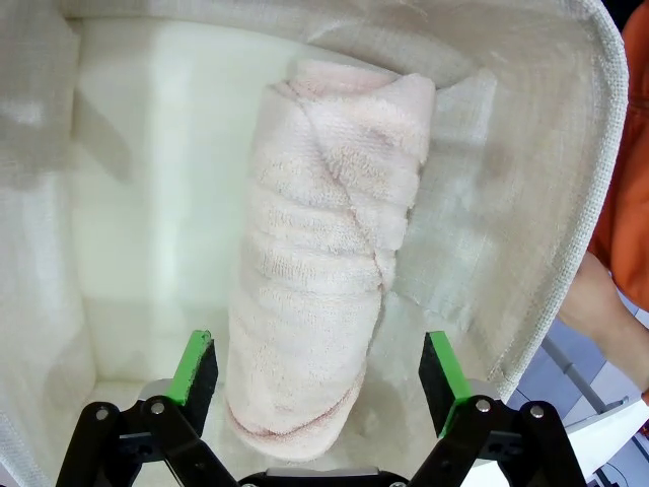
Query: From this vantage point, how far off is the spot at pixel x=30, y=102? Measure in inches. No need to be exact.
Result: 5
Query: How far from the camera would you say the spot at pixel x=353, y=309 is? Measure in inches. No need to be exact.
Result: 6
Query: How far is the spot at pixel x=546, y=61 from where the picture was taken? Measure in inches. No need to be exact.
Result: 4
